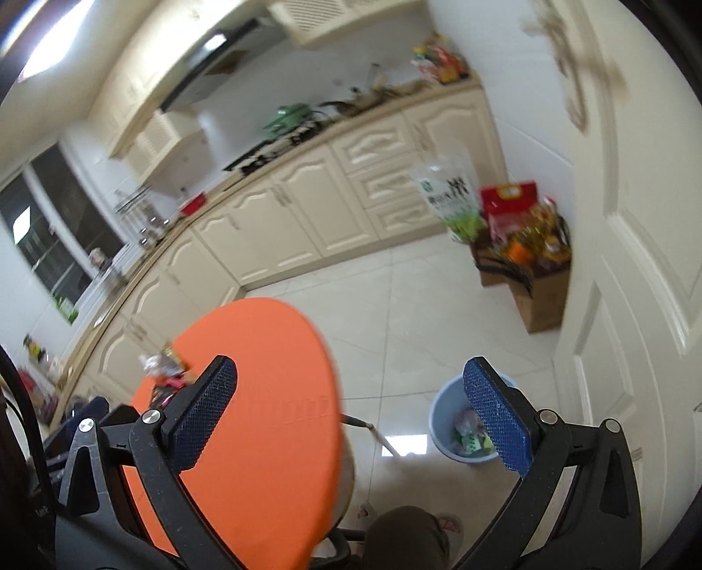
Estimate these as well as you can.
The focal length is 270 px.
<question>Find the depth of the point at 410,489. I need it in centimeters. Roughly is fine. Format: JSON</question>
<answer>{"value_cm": 68}</answer>
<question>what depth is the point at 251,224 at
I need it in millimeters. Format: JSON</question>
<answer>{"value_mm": 1657}</answer>
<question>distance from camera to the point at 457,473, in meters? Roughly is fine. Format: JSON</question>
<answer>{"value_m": 0.66}</answer>
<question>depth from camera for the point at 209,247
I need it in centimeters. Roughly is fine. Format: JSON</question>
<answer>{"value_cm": 186}</answer>
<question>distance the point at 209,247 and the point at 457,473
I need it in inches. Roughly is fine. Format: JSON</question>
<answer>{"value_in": 80}</answer>
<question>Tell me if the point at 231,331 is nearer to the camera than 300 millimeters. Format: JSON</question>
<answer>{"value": false}</answer>
